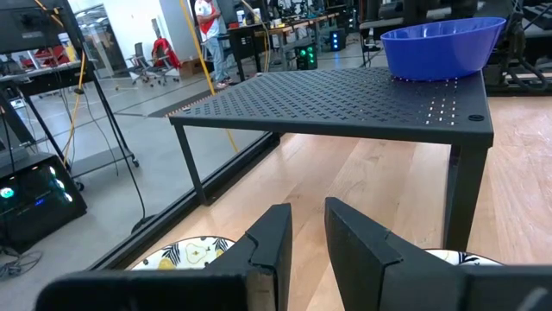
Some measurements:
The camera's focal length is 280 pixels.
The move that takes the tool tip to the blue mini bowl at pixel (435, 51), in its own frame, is 14 cm to the right, 6 cm up and 19 cm forward.
